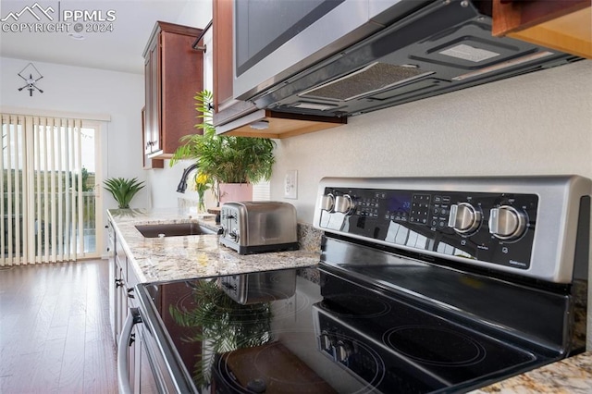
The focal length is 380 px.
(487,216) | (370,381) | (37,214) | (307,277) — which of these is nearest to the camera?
(370,381)

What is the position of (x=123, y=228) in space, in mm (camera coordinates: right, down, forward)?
(-873, 162, 1912)

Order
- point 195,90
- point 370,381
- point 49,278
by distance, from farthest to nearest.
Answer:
point 49,278 > point 195,90 > point 370,381

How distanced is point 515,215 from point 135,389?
1046 millimetres

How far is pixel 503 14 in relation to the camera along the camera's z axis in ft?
1.42

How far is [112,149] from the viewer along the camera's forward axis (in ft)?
17.4

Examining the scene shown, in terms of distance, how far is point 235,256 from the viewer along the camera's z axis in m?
1.28

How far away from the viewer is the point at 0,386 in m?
2.02

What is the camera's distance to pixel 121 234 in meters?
1.70

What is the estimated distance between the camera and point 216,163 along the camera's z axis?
177cm

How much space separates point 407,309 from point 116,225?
1.79 meters

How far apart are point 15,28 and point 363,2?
440cm

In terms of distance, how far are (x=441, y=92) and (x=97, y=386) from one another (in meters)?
2.26

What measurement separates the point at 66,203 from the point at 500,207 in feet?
18.5

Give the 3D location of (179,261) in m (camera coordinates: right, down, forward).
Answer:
(-0.37, 0.20, 1.19)

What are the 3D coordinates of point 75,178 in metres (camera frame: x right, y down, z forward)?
(-3.01, -0.26, 5.15)

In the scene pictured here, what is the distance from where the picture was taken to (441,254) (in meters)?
0.77

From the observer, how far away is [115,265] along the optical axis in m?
2.22

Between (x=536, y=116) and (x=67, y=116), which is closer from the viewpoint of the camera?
(x=536, y=116)

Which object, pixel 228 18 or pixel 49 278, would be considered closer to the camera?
pixel 228 18

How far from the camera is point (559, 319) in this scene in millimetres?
589

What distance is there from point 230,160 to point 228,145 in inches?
2.9

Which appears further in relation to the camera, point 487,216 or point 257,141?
point 257,141
